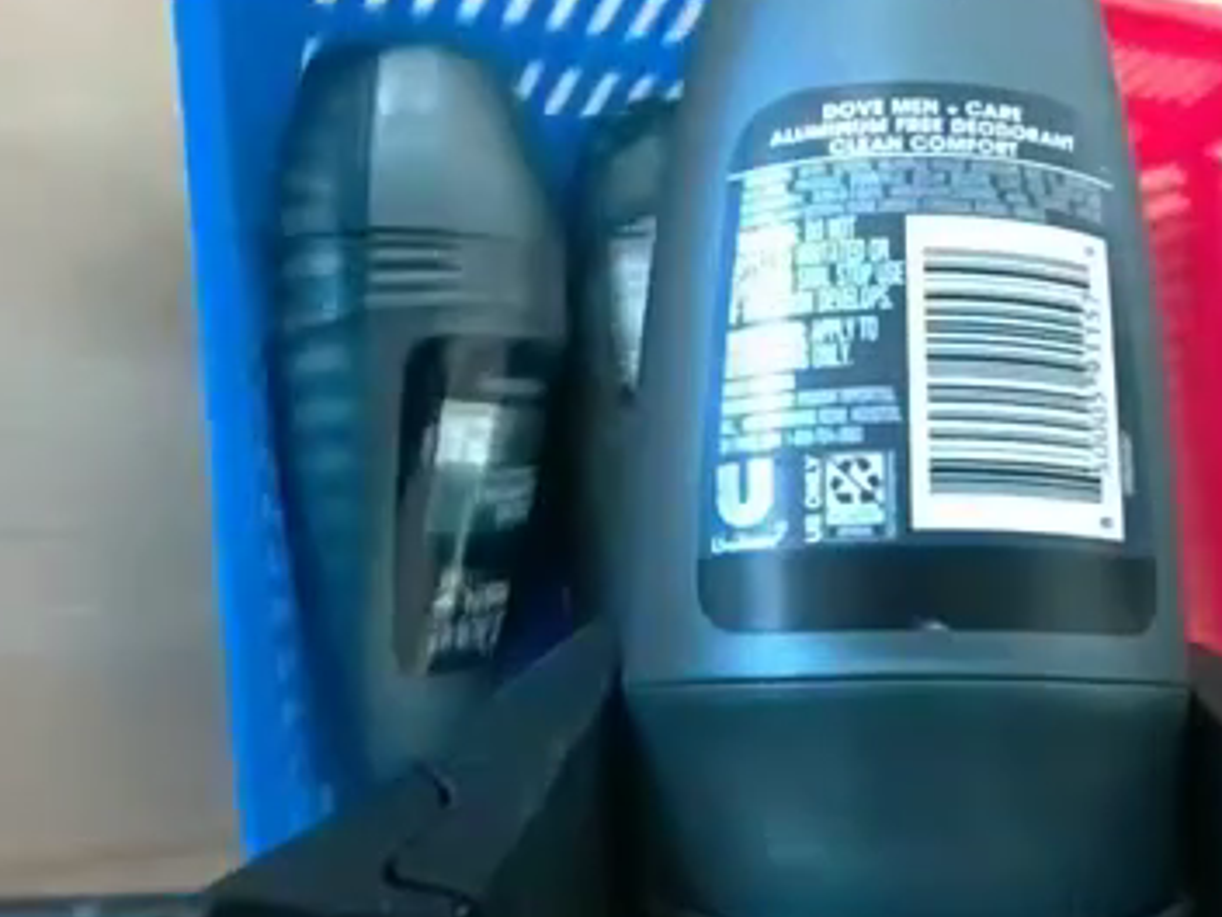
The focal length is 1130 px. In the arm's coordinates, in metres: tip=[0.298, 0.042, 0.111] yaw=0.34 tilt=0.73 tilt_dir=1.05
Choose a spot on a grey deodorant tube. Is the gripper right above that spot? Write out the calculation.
Grey deodorant tube: pixel (911, 432)
Where the gripper would land: (542, 637)
Gap right in the picture ≈ -0.019 m, after correcting for the viewing angle (in raw pixels, the point is right of the landing spot)
Gap up in the picture ≈ 0.018 m
Picture right, in the arm's axes = (cos(yaw), sin(yaw)) = (cos(0.34), sin(0.34)) = (0.943, 0.333)
Picture up, in the arm's axes = (-sin(yaw), cos(yaw)) = (-0.333, 0.943)
Move = gap right · picture right + gap up · picture up = -0.019 · (0.943, 0.333) + 0.018 · (-0.333, 0.943) = (-0.024, 0.011) m
Target = tip + move = (0.298, 0.042) + (-0.024, 0.011) = (0.274, 0.053) m
Distance to move = √((-0.024)² + 0.011²) = 0.026 m
Lined up (within 0.02 m)? 0.026 ≥ 0.02, so no
